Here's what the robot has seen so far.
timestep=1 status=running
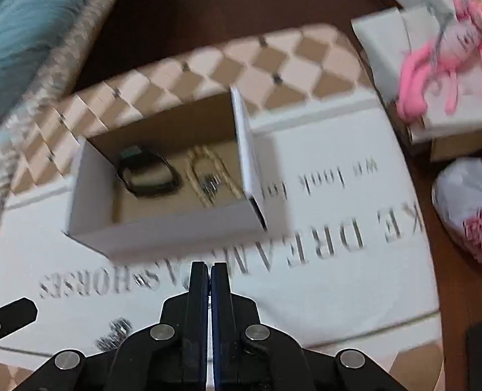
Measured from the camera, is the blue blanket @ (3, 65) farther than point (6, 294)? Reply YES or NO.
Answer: YES
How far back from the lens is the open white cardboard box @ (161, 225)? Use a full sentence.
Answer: The estimated depth of the open white cardboard box @ (161, 225) from the camera is 24.6 centimeters.
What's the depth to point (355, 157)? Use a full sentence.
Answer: The camera sees point (355, 157) at a depth of 29.0 centimeters.
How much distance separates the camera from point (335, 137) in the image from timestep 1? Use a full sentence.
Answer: Measured from the camera, point (335, 137) in the image from timestep 1 is 30.5 centimeters away.
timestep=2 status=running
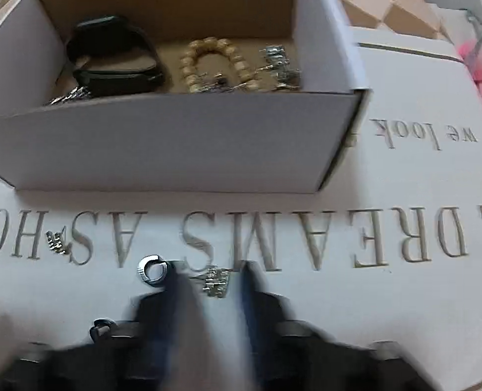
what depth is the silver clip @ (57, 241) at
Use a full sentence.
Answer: The z-distance from the camera to the silver clip @ (57, 241) is 13.6 centimeters.
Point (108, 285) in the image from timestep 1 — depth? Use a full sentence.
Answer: The camera sees point (108, 285) in the image from timestep 1 at a depth of 29.2 centimeters.
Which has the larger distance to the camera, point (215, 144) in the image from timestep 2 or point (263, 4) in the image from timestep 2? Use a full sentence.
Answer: Comparing point (215, 144) in the image from timestep 2 with point (263, 4) in the image from timestep 2, the object at greater depth is point (263, 4) in the image from timestep 2.
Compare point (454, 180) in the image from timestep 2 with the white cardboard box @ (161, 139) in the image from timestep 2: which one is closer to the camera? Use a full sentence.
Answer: Comparing point (454, 180) in the image from timestep 2 and the white cardboard box @ (161, 139) in the image from timestep 2, the smaller distance from the camera belongs to the white cardboard box @ (161, 139) in the image from timestep 2.
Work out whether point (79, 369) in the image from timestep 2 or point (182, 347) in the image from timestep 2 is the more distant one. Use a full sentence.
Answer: Of point (79, 369) in the image from timestep 2 and point (182, 347) in the image from timestep 2, the more distant from the viewpoint is point (182, 347) in the image from timestep 2.
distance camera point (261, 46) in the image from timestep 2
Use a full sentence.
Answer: The distance from the camera to point (261, 46) in the image from timestep 2 is 18.3 centimeters.
